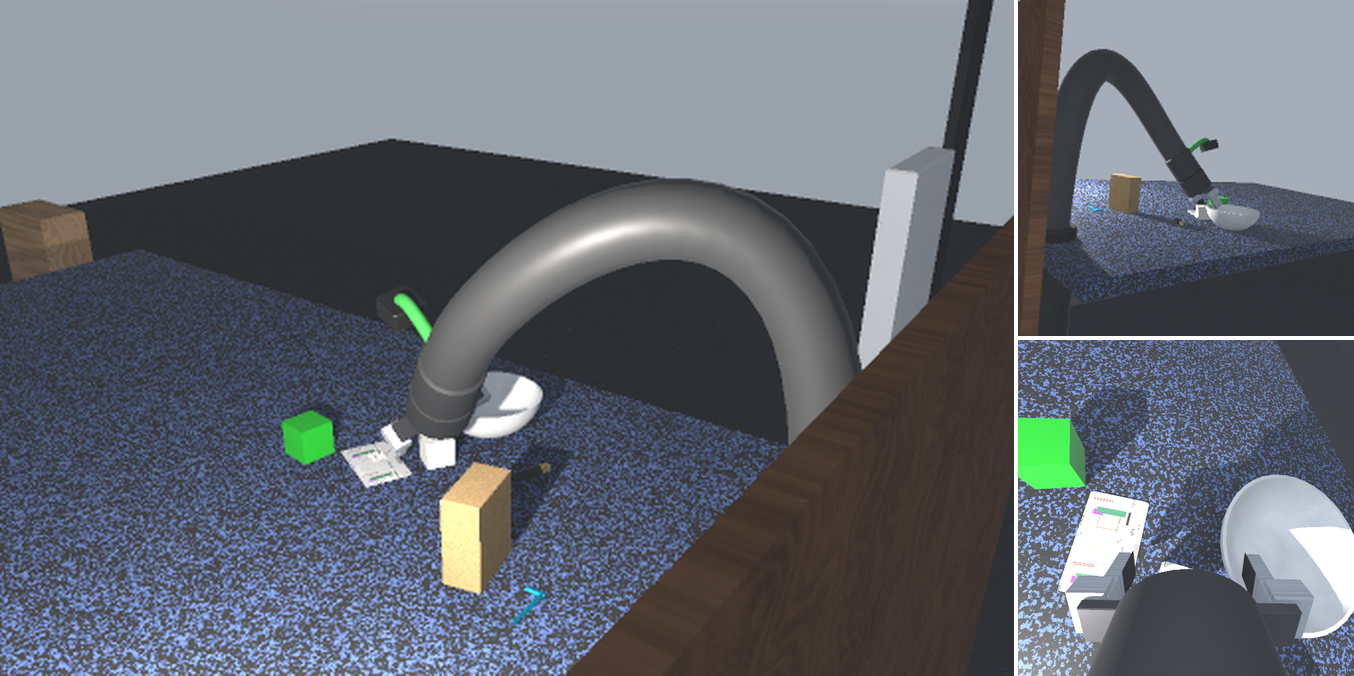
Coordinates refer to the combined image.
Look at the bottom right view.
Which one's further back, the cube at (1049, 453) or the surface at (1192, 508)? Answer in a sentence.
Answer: Measured from the camera, the farther of the cube at (1049, 453) and the surface at (1192, 508) is the surface at (1192, 508).
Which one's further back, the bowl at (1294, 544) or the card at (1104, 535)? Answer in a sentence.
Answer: Measured from the camera, the farther of the bowl at (1294, 544) and the card at (1104, 535) is the bowl.
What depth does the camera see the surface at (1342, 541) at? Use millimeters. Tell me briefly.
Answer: The surface at (1342, 541) sits 172 millimeters from the camera.
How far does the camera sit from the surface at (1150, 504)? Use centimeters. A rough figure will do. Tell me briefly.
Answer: The surface at (1150, 504) sits 18 centimeters from the camera.
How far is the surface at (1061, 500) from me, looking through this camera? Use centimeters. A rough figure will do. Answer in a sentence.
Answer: From the viewpoint of this photo, the surface at (1061, 500) is 16 centimeters away.
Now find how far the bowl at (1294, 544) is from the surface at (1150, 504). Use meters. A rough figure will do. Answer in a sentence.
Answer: The segment joining the surface at (1150, 504) and the bowl at (1294, 544) has a length of 0.16 meters.
